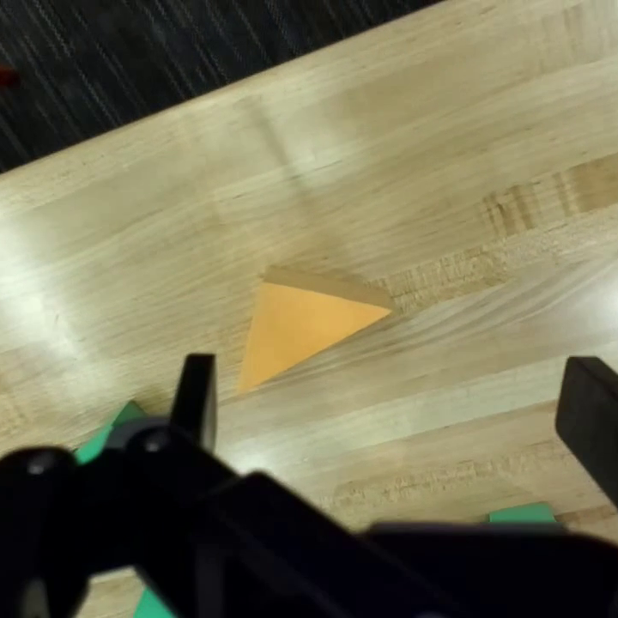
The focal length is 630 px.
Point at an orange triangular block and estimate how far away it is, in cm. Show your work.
Pixel: (308, 321)
Edges: (274, 267), (320, 352)
Size in the image = sqrt((320 - 274)^2 + (352 - 267)^2) = 97 px
Real size ≈ 5.8 cm
Distance = focal length * real size / size in the image = 630 * 5.8 / 97 = 37.7 cm
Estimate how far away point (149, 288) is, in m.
0.391
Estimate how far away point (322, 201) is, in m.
0.364
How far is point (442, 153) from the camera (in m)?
0.349
